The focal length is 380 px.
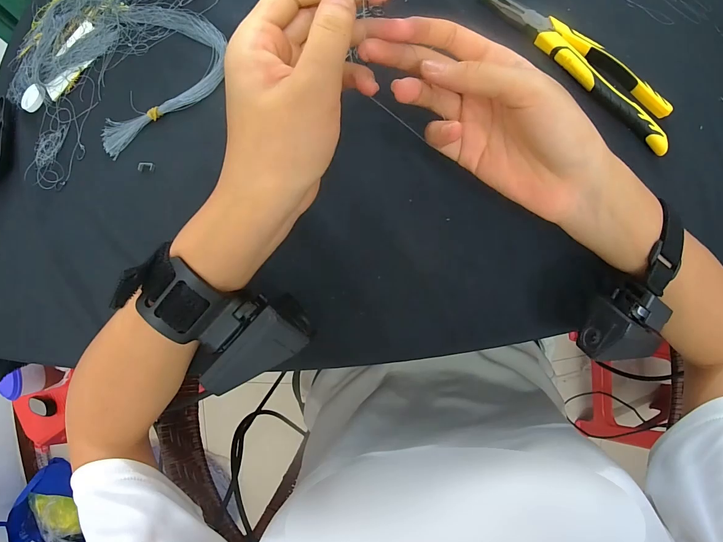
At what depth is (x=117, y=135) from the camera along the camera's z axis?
248mm

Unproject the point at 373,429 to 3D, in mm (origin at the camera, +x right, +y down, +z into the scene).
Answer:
(12, 125, 278)

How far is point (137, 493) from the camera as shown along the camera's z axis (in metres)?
0.166

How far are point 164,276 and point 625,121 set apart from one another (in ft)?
1.108

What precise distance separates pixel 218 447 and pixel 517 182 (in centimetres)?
105.1

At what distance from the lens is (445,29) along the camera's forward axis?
165 millimetres

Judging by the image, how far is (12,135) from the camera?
0.254m

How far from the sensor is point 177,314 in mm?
159

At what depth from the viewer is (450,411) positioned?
302mm

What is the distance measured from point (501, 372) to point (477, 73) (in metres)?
0.306

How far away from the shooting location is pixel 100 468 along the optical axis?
16.6cm

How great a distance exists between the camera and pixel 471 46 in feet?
0.547

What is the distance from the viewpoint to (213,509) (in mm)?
256

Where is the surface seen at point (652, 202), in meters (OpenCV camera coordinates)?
(0.163, -0.034, 0.159)

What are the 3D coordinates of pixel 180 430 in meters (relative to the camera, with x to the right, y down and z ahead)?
(-0.154, 0.143, 0.280)

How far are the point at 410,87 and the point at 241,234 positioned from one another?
9.8 cm

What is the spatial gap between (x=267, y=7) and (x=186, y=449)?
0.331 m

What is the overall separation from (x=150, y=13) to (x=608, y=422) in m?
1.171
